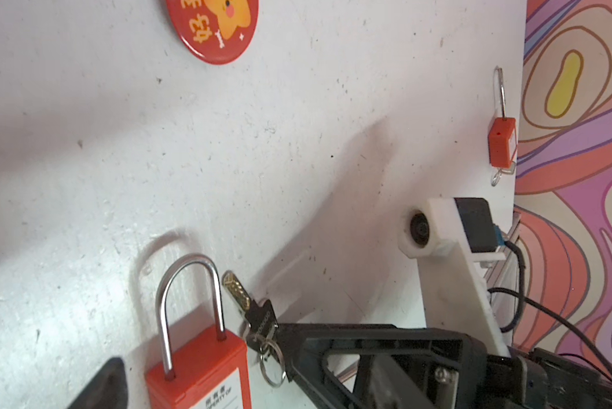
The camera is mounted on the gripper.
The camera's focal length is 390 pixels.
If you spun the picture half a turn, which of the padlock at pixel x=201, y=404 or the steel shackle would sit higher in the frame?
=> the padlock
To move the padlock farther from the frame's centre, would a right or left pan of the camera help?
=> right
If the camera swivels sideways, in which direction, right or left, is the padlock lost before it is ever centred?
=> right
Which of the padlock or the steel shackle leaves more empty space between itself and the top of the image?
=> the padlock
Measuring sideways from the steel shackle, which edge of the frame, right or left, could a ruler reach in the shortest distance?
=> left
If you were moving the steel shackle instead, would you move it left or right, as the camera sees it, to put it dead centre?
=> right
